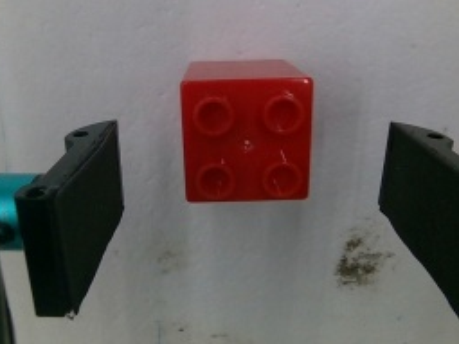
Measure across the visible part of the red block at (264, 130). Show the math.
Physical size ≈ 3.0 cm
Edge pixels: (183, 132), (313, 129)
Size in the image = sqrt((313 - 183)^2 + (132 - 129)^2) = 130 px
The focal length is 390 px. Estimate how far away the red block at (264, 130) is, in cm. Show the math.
Distance = focal length * physical size / size in the image = 390 * 3.0 / 130 = 9.0 cm
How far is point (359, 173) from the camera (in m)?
0.138
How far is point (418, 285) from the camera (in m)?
0.152
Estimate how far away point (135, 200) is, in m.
0.140
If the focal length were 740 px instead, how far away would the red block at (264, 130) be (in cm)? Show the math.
Distance = focal length * physical size / size in the image = 740 * 3.0 / 130 = 17.1 cm
